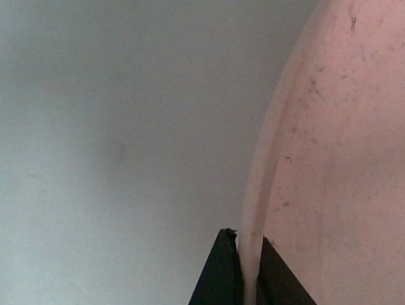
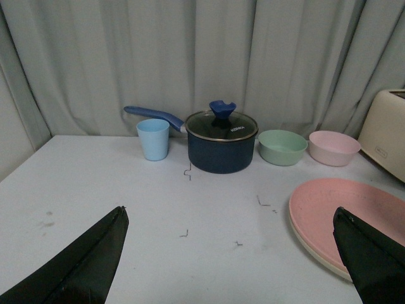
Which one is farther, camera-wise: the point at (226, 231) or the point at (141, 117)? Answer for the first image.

the point at (141, 117)

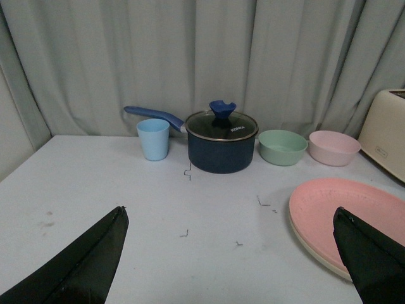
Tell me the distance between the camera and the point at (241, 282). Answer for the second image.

about 13.8 inches

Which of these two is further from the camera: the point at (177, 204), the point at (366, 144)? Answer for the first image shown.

the point at (177, 204)

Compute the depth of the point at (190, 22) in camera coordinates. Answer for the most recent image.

about 21.2 inches

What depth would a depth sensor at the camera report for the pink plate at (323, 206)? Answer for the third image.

about 18.4 inches

